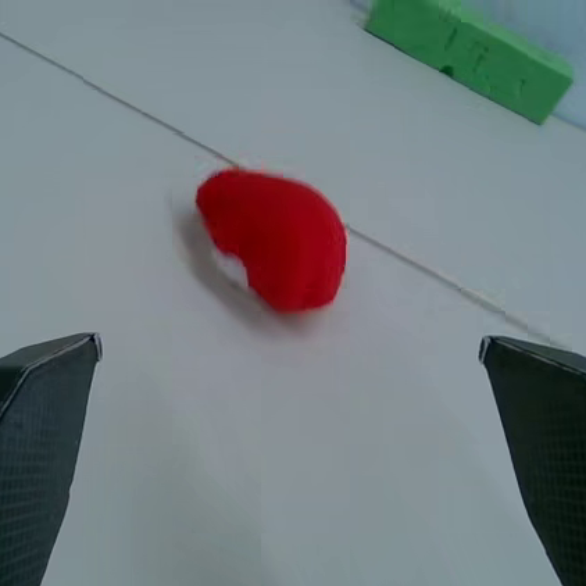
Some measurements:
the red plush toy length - 6.8 centimeters
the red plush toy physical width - 4.2 centimeters
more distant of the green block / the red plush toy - The green block
